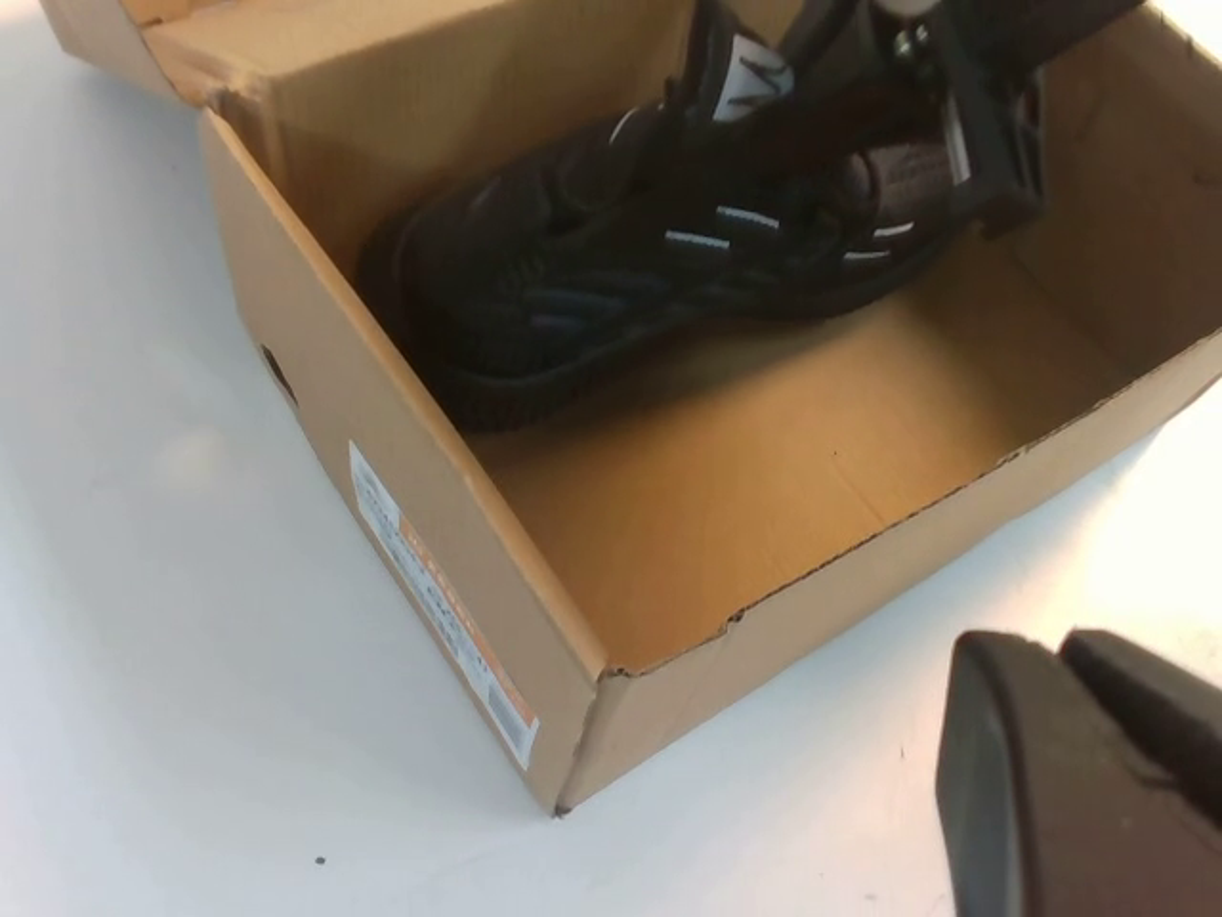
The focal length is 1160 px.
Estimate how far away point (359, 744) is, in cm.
38.1
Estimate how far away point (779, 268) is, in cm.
42.2
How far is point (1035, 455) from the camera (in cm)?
34.5
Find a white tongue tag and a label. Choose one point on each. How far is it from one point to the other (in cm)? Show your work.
White tongue tag: pixel (757, 77), depth ≈ 37.0 cm
Label: pixel (506, 707), depth ≈ 35.4 cm
Gap in the image plane ≈ 21.3 cm
Depth gap = 37.0 − 35.4 = 1.6 cm
Distance = √(gap in the image plane² + depth gap²) = √(21.3² + 1.6²) = 21.4 cm
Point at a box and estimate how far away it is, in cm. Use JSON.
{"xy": [617, 564], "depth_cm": 42.3}
